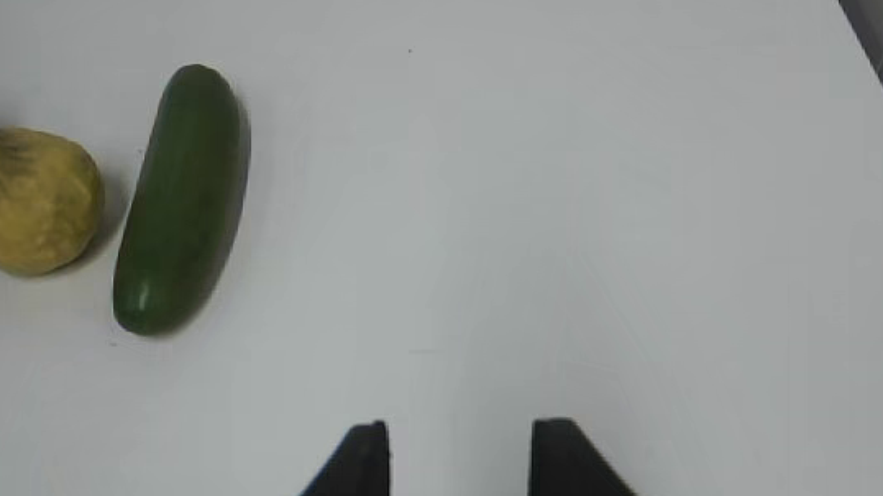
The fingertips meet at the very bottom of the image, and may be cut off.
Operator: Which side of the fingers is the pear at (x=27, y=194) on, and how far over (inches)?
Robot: Maybe 7.9 in left.
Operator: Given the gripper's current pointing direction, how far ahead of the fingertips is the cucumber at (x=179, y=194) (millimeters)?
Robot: 298 mm forward.
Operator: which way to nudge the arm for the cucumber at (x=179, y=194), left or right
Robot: Left, no doubt.
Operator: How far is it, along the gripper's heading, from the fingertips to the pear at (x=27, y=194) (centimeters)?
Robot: Approx. 28.0 cm.
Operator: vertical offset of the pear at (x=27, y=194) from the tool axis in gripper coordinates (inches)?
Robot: The gripper should go 1.5 in down.
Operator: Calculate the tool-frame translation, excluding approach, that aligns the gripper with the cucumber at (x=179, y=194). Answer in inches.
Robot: You'd move 5.3 in left and 1.8 in down.
